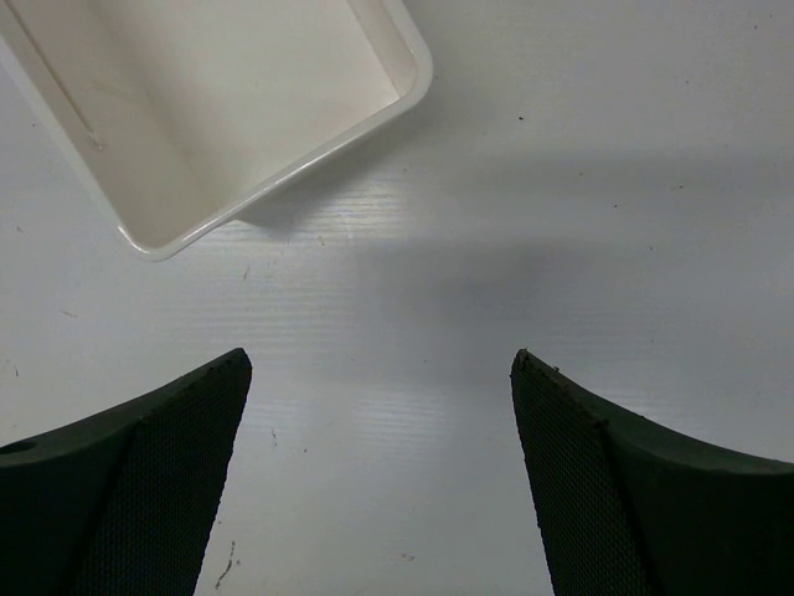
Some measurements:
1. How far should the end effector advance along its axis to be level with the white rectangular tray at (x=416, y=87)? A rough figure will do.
about 10 centimeters
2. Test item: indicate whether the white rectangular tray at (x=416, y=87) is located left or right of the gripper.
right
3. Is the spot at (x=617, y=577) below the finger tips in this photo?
yes
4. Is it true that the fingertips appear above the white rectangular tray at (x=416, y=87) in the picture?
no
